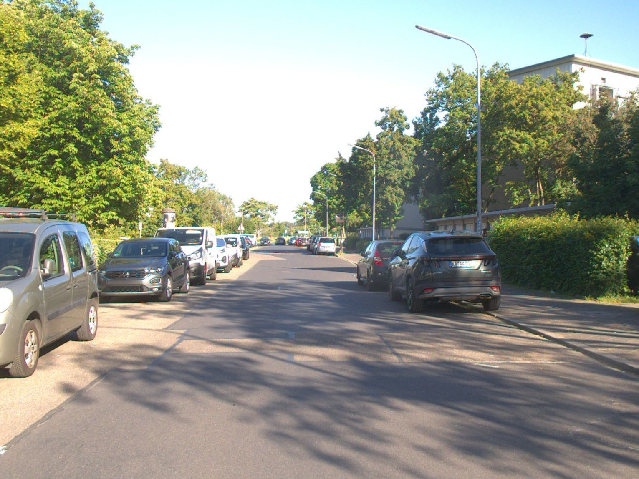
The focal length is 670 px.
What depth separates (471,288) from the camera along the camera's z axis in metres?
13.6

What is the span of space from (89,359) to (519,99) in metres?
46.7

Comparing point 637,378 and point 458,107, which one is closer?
point 637,378

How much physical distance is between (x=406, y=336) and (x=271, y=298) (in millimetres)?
7353

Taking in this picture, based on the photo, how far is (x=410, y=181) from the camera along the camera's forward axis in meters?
60.0

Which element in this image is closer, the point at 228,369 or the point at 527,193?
the point at 228,369

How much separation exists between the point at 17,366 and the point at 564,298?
43.3 feet

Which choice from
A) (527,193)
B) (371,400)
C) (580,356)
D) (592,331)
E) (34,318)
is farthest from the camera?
(527,193)

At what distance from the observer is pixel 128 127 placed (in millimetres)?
27585

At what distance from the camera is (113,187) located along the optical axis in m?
27.1

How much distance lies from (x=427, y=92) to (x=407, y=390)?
56.9m

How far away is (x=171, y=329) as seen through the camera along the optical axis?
38.4 ft

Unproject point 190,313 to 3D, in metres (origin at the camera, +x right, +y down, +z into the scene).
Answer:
(-2.80, 1.53, 14.63)

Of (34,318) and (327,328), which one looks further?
(327,328)

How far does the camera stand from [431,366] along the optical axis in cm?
833

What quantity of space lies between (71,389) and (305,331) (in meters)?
5.00

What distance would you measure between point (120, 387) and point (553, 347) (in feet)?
20.5

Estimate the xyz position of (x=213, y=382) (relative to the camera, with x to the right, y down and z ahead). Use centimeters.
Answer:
(-116, 150, 739)

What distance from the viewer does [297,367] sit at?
833 centimetres

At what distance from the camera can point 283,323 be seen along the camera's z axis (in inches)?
490

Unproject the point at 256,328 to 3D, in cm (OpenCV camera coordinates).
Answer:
(-109, 149, 1176)

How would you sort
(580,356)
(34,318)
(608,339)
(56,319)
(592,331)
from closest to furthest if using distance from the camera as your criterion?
1. (34,318)
2. (56,319)
3. (580,356)
4. (608,339)
5. (592,331)

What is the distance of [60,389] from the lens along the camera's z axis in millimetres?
7174
